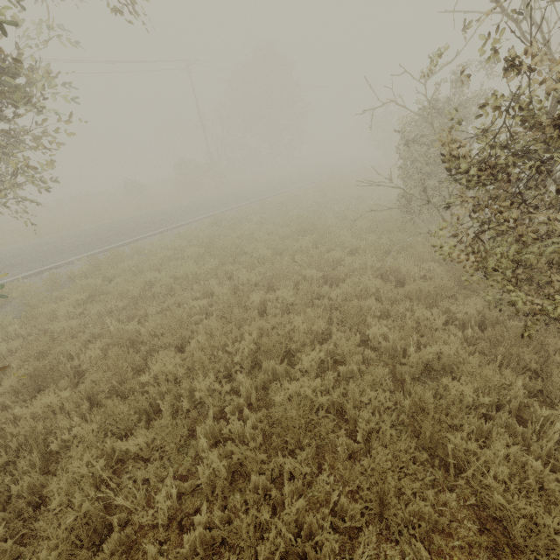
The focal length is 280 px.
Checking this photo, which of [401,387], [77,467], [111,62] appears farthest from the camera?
[111,62]

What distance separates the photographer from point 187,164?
3081 cm

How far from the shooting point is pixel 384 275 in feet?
22.5

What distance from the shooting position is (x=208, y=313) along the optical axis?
6418 mm

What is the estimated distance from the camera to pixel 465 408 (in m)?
3.43

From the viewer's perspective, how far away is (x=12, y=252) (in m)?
13.8

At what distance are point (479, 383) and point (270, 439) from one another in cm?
271

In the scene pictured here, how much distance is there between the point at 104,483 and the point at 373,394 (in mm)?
3342

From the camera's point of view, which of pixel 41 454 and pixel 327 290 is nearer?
pixel 41 454

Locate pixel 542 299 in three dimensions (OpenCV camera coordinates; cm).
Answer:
(285, 21, 304)

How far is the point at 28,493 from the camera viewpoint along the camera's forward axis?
3.21m

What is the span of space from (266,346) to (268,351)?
238mm

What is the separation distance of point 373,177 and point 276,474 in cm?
2006

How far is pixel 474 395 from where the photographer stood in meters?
3.26

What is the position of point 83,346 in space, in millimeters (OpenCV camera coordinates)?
(-4009, 1348, 5715)

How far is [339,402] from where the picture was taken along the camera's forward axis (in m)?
3.68

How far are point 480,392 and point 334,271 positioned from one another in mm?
4024

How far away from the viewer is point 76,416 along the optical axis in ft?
13.1

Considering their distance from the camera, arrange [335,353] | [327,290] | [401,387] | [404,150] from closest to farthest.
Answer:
[401,387] < [335,353] < [327,290] < [404,150]

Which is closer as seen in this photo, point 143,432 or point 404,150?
point 143,432

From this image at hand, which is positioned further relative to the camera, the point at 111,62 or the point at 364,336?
the point at 111,62
